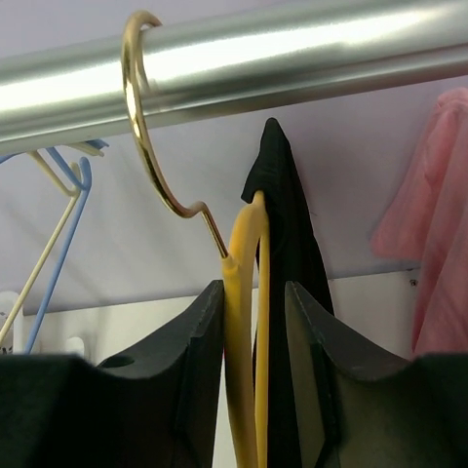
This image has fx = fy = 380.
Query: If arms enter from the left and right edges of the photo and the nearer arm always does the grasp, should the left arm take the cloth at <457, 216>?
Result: no
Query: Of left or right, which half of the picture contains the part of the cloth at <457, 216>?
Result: right
